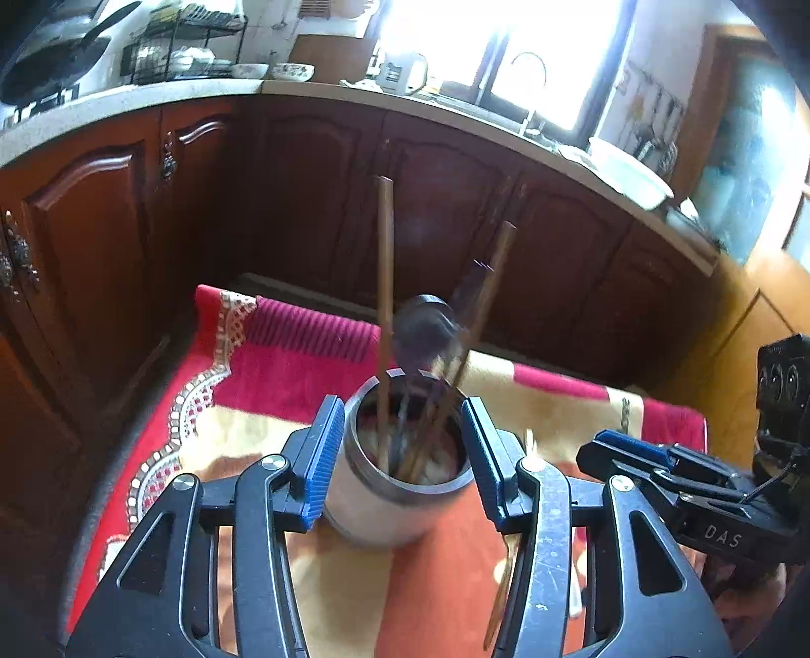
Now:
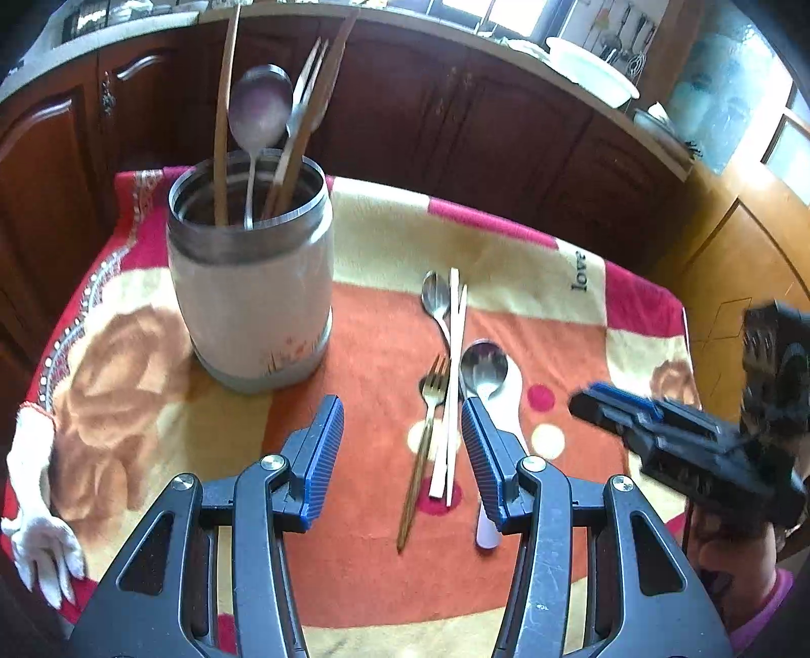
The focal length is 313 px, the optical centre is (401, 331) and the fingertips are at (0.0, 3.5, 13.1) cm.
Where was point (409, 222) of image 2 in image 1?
[497, 387]
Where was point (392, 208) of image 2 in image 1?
[484, 375]
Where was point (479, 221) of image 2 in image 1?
[553, 385]
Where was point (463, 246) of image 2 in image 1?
[539, 409]
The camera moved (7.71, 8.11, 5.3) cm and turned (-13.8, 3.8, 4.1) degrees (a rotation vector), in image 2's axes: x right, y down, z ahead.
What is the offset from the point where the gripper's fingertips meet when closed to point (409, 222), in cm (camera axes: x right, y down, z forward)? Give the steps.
In image 1: (497, 387)
Lens distortion: too large to triangulate
Depth by eye: about 28.5 cm
Right of the camera: about 0.8 cm
Down from the camera: about -10.4 cm
Offset = (right, down, depth) - fingertips = (0.8, -10.4, 28.5) - (0.0, 3.5, 13.1) = (0.8, -13.9, 15.4) cm
Between the fingers? no
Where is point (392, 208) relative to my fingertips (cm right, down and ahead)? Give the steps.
In image 1: (484, 375)
Lens distortion: too large to triangulate
Depth by eye: about 28.1 cm
Right of the camera: about -0.8 cm
Down from the camera: about -11.7 cm
Offset = (right, down, depth) - fingertips = (-0.8, -11.7, 28.1) - (0.0, 3.5, 13.1) = (-0.8, -15.2, 15.0) cm
Between the fingers? no
